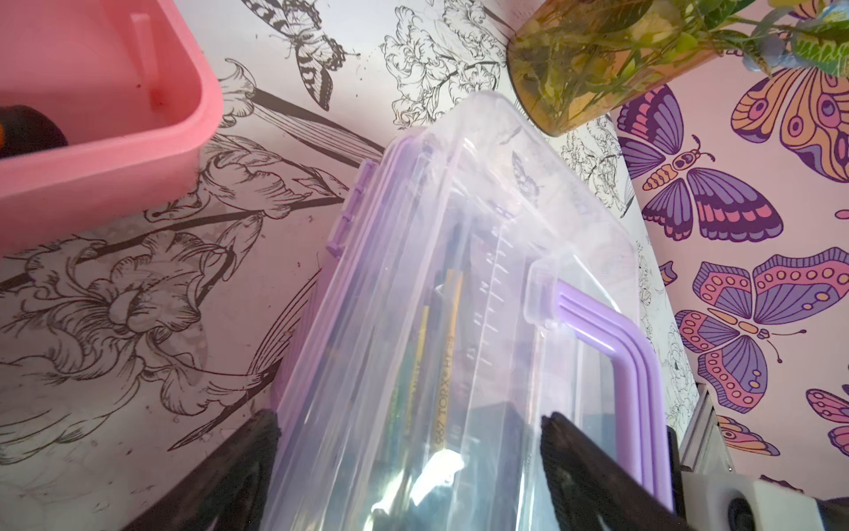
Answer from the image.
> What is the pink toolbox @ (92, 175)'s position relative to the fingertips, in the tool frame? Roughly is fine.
Left by 0.10 metres, up by 0.07 metres, forward by 0.03 metres.
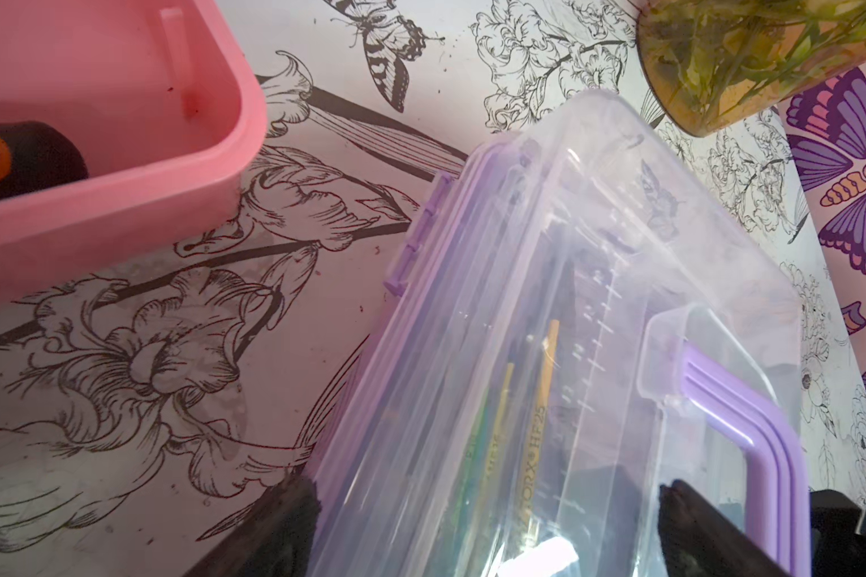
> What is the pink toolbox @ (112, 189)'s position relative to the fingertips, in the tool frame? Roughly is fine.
Left by 0.10 metres, up by 0.07 metres, forward by 0.03 metres.
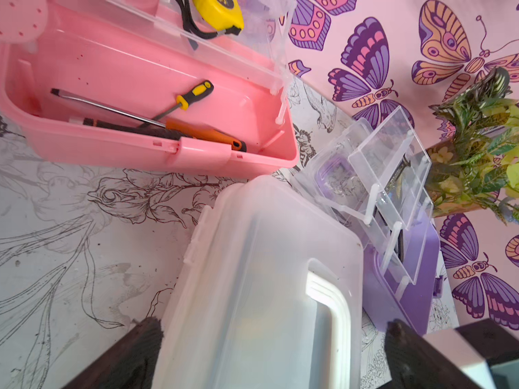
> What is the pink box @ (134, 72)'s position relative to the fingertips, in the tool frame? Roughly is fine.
Left by 0.17 metres, up by 0.09 metres, forward by 0.25 metres.
